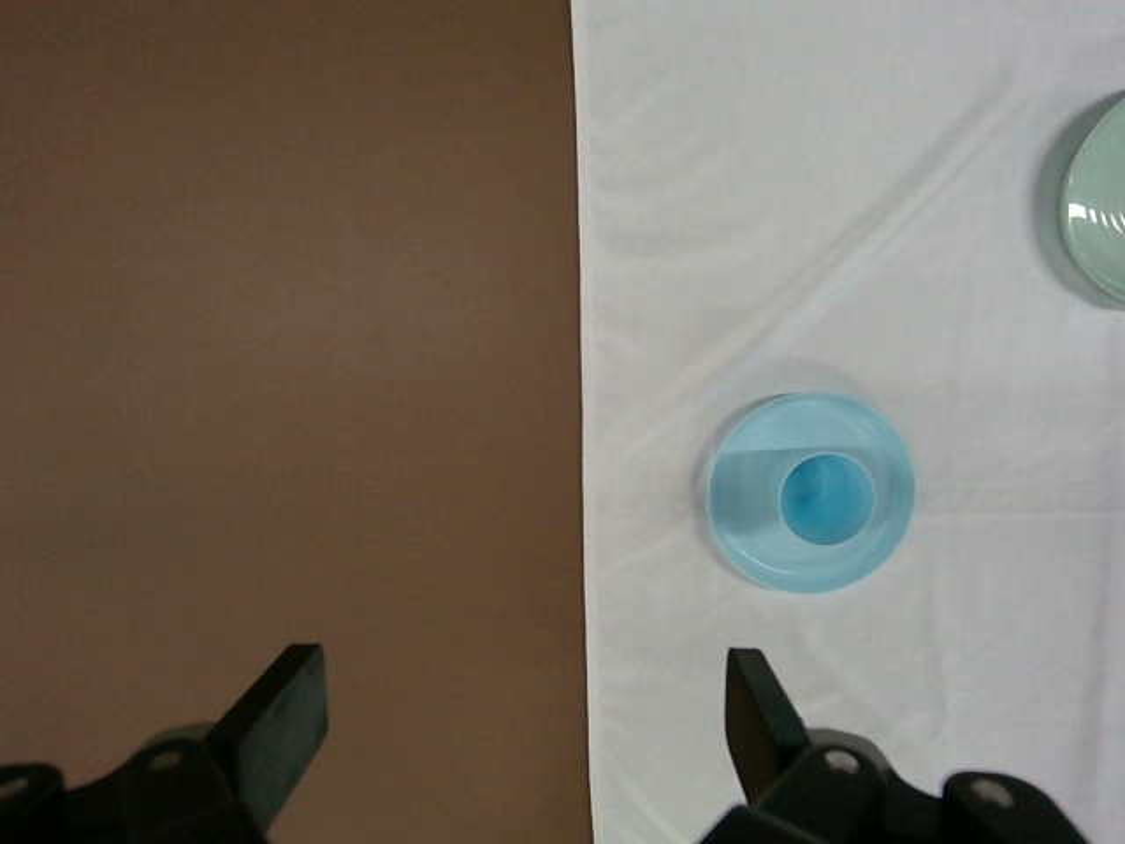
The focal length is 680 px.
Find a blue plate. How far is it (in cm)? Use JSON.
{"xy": [811, 493], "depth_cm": 61.8}
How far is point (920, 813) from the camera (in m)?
0.10
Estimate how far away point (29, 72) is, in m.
0.60
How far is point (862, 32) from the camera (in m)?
0.57
